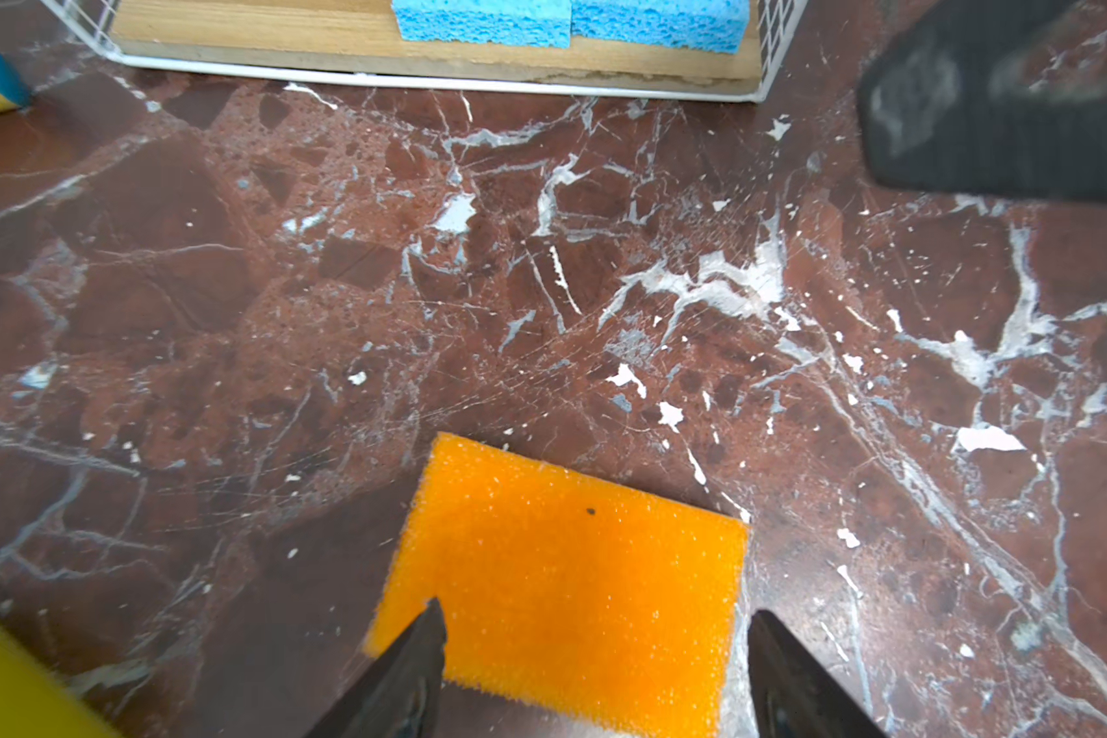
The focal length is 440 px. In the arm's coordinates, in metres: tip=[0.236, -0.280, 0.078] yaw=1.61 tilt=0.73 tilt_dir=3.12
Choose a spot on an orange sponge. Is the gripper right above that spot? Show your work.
Orange sponge: pixel (582, 577)
Spot straight below the gripper: (582, 594)
Gap right in the image ~ 0.000 m
Gap up in the image ~ 0.005 m
Image right, in the arm's axes = (cos(yaw), sin(yaw)) = (cos(1.61), sin(1.61)) = (-0.039, 0.999)
Image up, in the arm's axes = (-sin(yaw), cos(yaw)) = (-0.999, -0.039)
Move = gap right * image right + gap up * image up = 0.000 * (-0.039, 0.999) + 0.005 * (-0.999, -0.039) = (-0.005, 0.000) m
New position = tip + move = (0.236, -0.280) + (-0.005, 0.000) = (0.231, -0.280) m
Distance to move = sqrt((-0.005)**2 + 0.000**2) = 0.005 m
Lined up (within 0.02 m)? 0.005 < 0.02, so yes
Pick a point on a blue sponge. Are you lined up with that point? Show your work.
Blue sponge: pixel (712, 28)
Spot straight below the gripper: (582, 594)
Gap right in the image ~ 0.057 m
Gap up in the image ~ 0.218 m
Image right, in the arm's axes = (cos(yaw), sin(yaw)) = (cos(1.61), sin(1.61)) = (-0.039, 0.999)
Image up, in the arm's axes = (-sin(yaw), cos(yaw)) = (-0.999, -0.039)
Move = gap right * image right + gap up * image up = 0.057 * (-0.039, 0.999) + 0.218 * (-0.999, -0.039) = (-0.220, 0.048) m
New position = tip + move = (0.236, -0.280) + (-0.220, 0.048) = (0.016, -0.232) m
Distance to move = sqrt((-0.220)**2 + 0.048**2) = 0.225 m
Lined up (within 0.02 m)? 0.225 >= 0.02, so no
